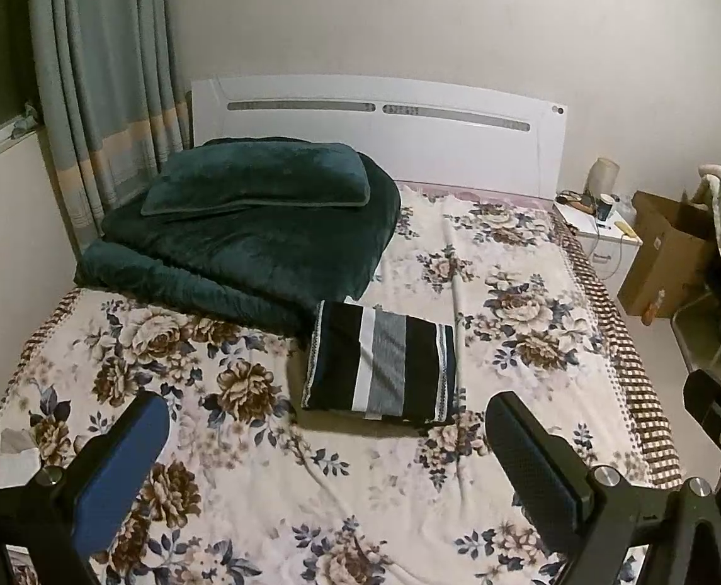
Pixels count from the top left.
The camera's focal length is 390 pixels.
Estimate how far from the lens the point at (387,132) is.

roughly 1.621 metres

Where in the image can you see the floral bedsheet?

(335,515)

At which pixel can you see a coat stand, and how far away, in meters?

coat stand not visible

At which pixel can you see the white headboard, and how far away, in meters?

(380,125), 1.609 metres

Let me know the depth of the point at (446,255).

roughly 1.256 metres

